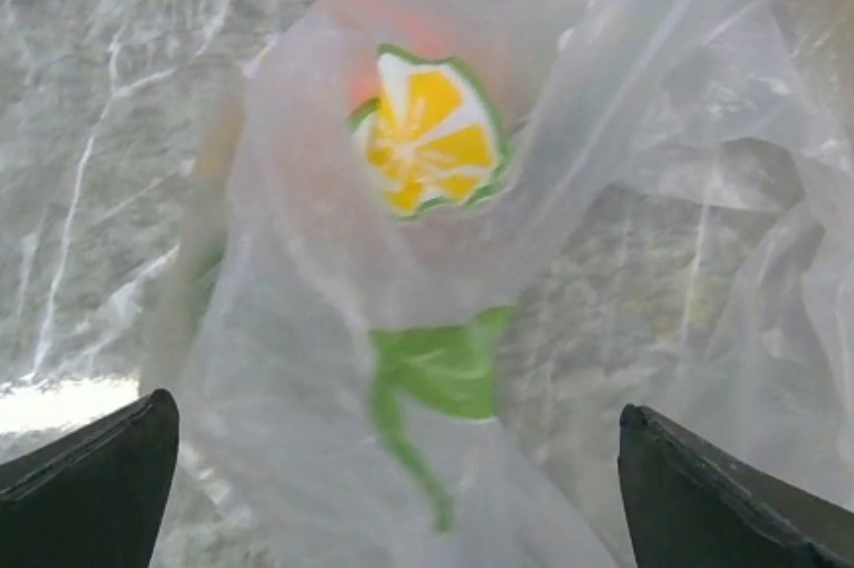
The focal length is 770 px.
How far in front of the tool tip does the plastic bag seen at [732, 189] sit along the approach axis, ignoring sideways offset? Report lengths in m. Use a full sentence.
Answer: The gripper's remaining advance to be level with the plastic bag is 0.237 m.
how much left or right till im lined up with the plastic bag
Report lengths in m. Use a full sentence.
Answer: For the fingers to line up with the plastic bag, the hand should shift 0.166 m right.
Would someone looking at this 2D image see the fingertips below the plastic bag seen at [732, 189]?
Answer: Yes.
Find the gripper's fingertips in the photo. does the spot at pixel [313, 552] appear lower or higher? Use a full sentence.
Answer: In the photo, the spot at pixel [313, 552] appears lower than the gripper's fingertips.
